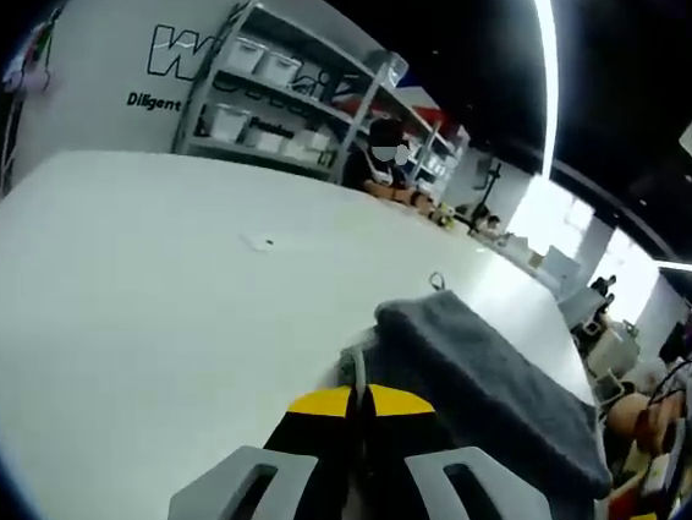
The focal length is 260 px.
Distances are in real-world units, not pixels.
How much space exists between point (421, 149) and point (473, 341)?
3.661 m

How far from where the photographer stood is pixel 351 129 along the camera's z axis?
2313mm

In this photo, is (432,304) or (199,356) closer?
(199,356)

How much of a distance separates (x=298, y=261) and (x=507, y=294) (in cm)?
66.4

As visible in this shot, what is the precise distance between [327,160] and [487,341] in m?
2.558

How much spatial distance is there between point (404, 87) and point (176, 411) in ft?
14.077

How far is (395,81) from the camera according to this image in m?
2.376

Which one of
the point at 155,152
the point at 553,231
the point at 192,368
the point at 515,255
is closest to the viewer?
the point at 192,368

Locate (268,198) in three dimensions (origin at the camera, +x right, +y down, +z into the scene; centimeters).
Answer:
(-17.1, -13.5, 54.4)

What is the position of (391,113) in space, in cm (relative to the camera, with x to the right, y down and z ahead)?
(63.0, -210.9, 325.6)

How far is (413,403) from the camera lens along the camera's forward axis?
0.087m

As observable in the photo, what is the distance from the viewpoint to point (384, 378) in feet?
0.620

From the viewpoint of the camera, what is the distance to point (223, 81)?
5.767 ft

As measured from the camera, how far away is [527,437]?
0.140 m

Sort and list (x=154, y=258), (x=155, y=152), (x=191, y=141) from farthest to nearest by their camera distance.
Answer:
1. (x=155, y=152)
2. (x=191, y=141)
3. (x=154, y=258)

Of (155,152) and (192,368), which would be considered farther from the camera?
(155,152)

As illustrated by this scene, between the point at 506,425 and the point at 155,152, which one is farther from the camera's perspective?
the point at 155,152

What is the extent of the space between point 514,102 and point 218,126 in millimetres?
3731

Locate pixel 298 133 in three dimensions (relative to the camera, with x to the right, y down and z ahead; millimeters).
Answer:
(-474, -1249, 2335)

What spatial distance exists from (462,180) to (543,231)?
7.117ft

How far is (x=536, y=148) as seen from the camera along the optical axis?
11.877ft

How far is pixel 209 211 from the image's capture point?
0.360 m

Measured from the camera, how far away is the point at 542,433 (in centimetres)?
14.2
